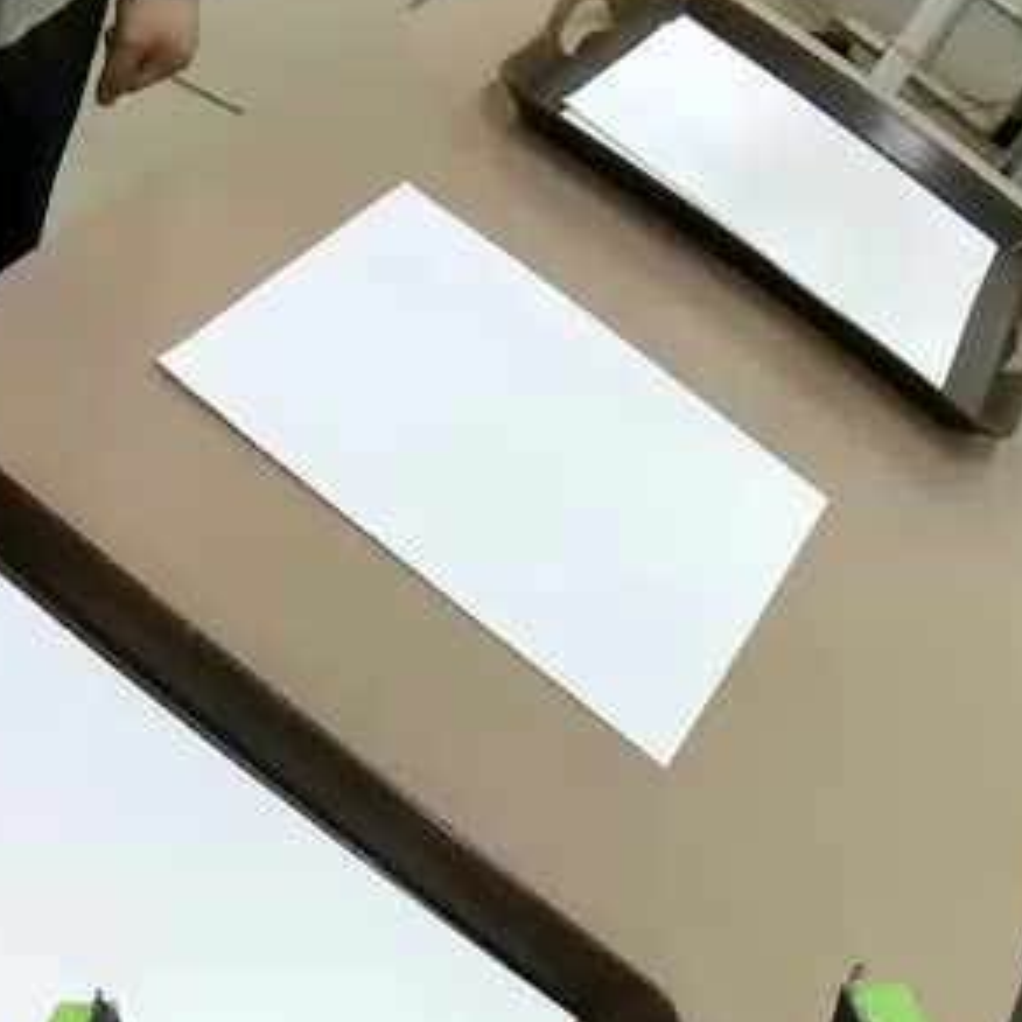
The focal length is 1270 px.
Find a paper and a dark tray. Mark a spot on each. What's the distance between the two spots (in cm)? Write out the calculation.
Paper: pixel (407, 372), depth ≈ 61.3 cm
Dark tray: pixel (1016, 337), depth ≈ 80.7 cm
Difference in the image plane ≈ 42.4 cm
Depth difference = 80.7 - 61.3 = 19.4 cm
Distance = √(difference in the image plane² + depth difference²) = √(42.4² + 19.4²) = 46.6 cm
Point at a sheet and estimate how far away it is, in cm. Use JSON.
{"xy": [796, 183], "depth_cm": 80.9}
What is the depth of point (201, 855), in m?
0.46
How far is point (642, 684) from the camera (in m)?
0.57
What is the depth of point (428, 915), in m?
0.48
